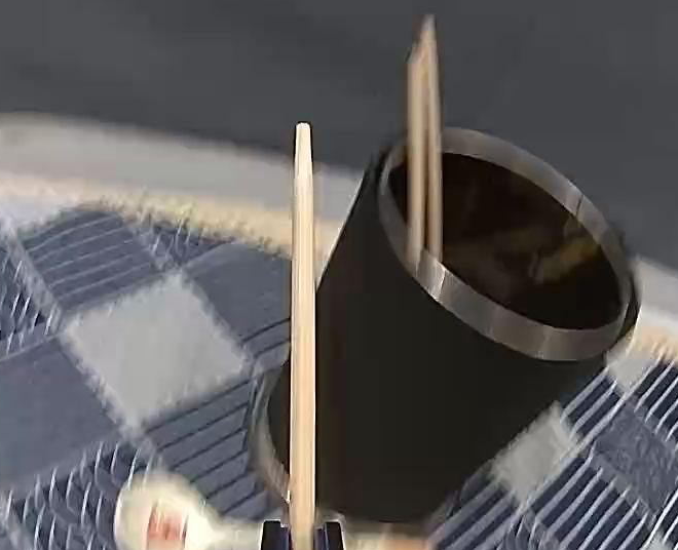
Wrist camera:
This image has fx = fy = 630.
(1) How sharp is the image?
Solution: Somewhat blurry
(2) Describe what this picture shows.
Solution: A gripper holds a light wooden stick in front of a black cup with a metallic rim that has more sticks in it, on a blue and white checked cloth.
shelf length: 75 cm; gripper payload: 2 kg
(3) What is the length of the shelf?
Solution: The shelf is 75 cm long.
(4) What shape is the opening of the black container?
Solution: The opening is round.
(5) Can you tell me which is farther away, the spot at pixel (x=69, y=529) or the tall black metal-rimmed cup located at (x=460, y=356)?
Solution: the spot at pixel (x=69, y=529)
